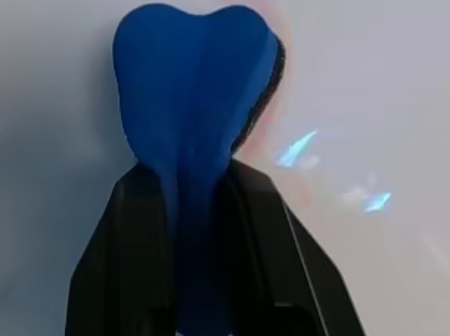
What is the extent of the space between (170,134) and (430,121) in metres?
0.090

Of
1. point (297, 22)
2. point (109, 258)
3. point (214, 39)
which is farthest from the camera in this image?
point (297, 22)

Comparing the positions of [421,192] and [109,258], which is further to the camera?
[421,192]

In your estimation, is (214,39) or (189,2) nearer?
(214,39)

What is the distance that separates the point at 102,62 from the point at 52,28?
0.020 metres

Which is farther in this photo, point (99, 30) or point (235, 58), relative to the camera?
point (99, 30)

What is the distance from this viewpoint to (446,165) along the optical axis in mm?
176

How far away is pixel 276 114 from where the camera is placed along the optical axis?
17.9 centimetres

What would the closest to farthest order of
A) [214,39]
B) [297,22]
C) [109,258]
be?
[109,258] → [214,39] → [297,22]

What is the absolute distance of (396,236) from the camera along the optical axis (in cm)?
17.7

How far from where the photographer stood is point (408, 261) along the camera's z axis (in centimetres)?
17.7

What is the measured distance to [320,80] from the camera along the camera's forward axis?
177 mm

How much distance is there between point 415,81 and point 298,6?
0.136 ft

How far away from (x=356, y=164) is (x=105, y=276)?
105 millimetres

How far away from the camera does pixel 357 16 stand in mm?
176

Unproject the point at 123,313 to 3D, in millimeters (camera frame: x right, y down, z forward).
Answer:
(-15, 21, 83)

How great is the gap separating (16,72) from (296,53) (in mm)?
90

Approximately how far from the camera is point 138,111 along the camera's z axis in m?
0.123

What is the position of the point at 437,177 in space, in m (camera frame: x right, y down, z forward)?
(0.063, 0.003, 0.176)

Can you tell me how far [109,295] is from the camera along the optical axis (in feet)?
0.288

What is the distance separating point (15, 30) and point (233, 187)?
0.360ft

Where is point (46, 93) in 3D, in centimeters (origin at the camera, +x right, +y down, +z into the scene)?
(-5.8, -2.4, 18.4)

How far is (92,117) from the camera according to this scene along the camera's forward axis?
7.20 inches
